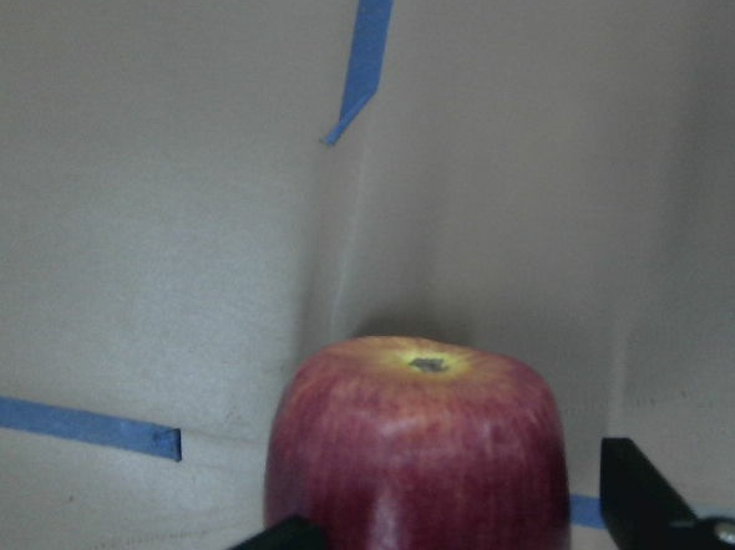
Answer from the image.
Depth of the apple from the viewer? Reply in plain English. The depth of the apple is 13.1 cm.
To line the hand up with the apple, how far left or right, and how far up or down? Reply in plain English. Getting the TCP in line with the apple takes 0.9 cm to the left and 1.7 cm up.
